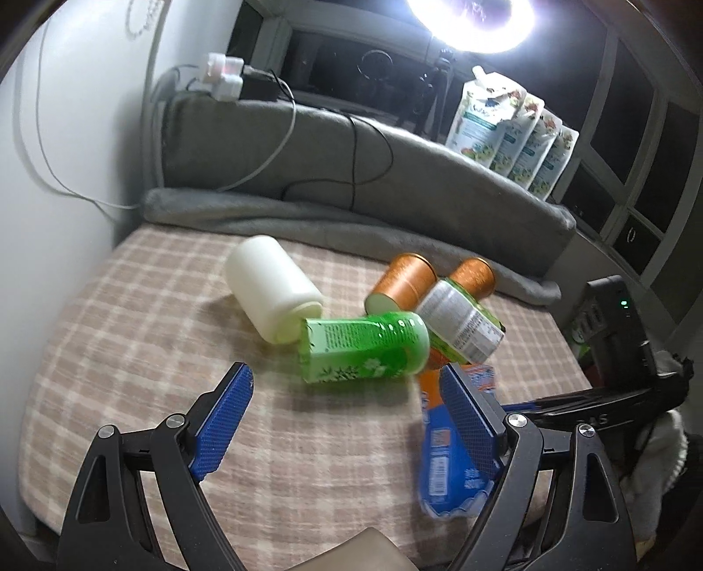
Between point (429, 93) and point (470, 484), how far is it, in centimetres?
53.5 cm

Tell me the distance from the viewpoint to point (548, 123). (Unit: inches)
15.8 in

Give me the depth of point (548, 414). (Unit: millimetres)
111 mm

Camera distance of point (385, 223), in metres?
0.440 m

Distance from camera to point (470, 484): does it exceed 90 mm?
Yes

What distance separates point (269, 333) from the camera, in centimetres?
23.6 cm

